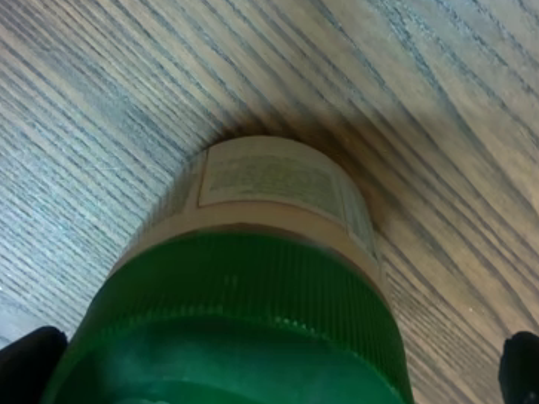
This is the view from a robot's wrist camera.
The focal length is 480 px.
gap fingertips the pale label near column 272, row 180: 0.04 meters.
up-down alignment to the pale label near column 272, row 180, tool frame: 0.02 meters up.
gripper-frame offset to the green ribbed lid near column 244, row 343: 0.01 meters left / 0.02 meters up / 0.02 meters back.
